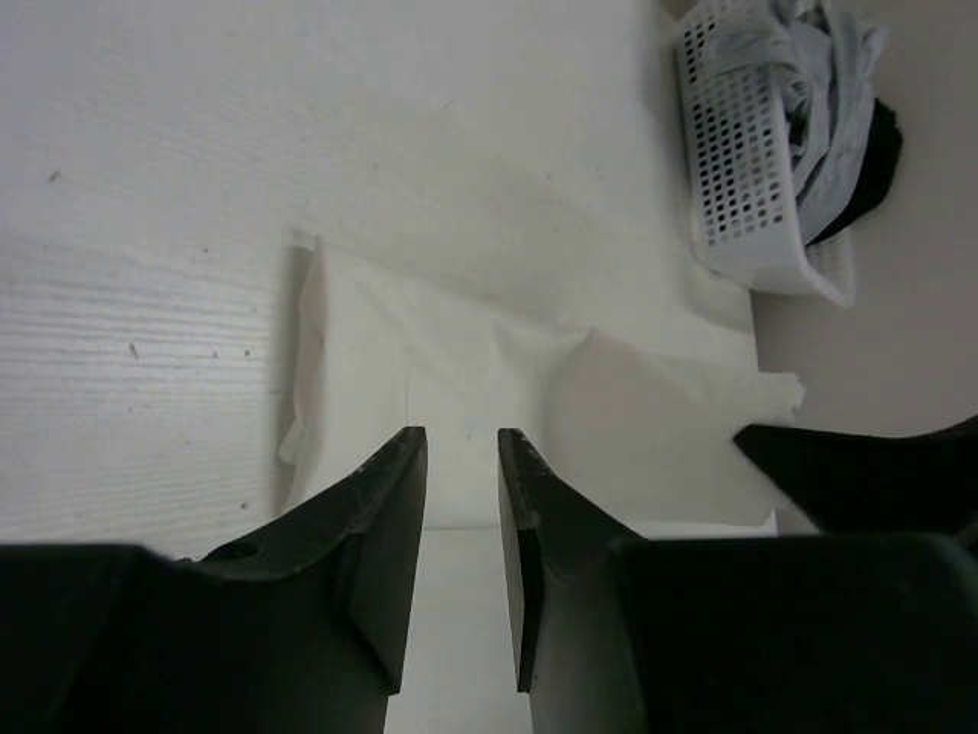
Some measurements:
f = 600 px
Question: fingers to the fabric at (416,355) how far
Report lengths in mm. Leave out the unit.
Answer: 173

